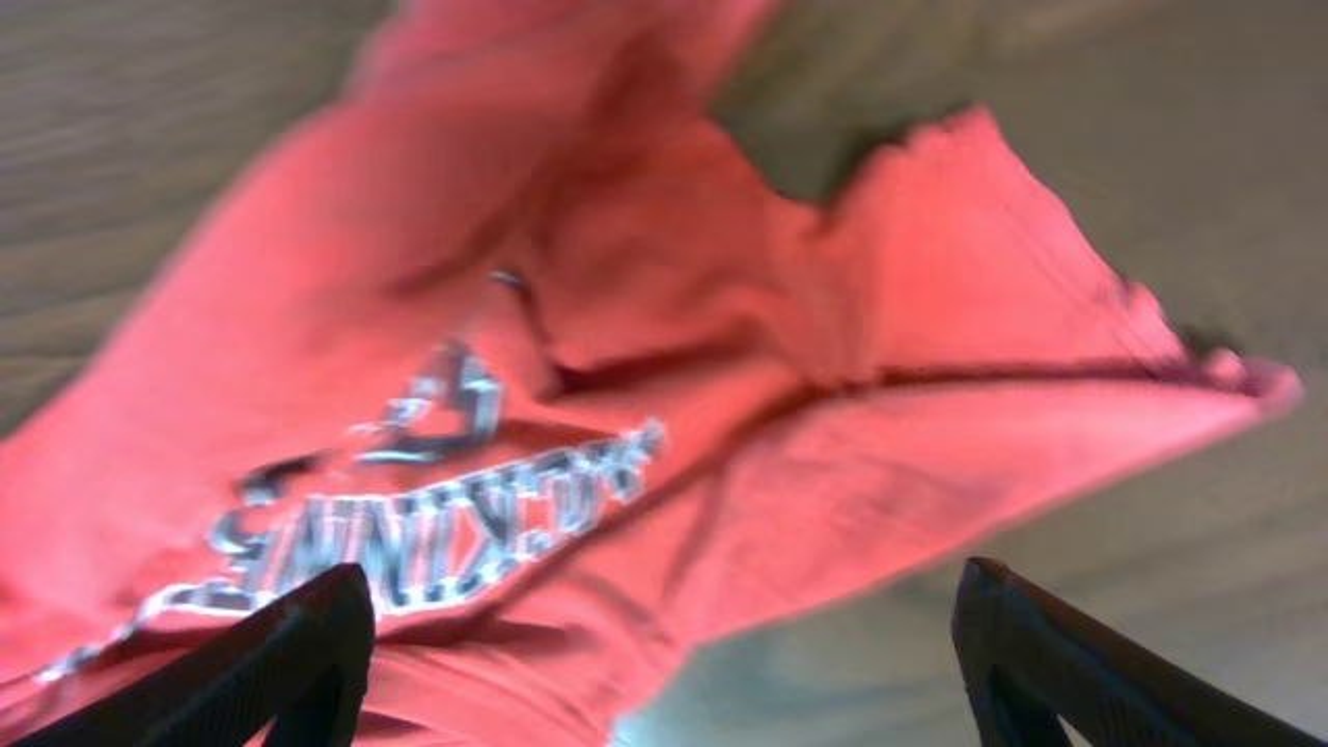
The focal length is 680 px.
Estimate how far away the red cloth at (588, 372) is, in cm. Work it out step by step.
Actual span ≈ 48.1 cm
Edges: (86, 372), (1289, 372)
Span in the image = 1289 - 86 = 1203 px
Distance from the camera = focal length · actual span / span in the image = 680 · 48.1 / 1203 = 27.2 cm
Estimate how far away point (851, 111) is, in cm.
27.9
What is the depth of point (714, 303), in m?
0.264
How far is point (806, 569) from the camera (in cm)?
26.0
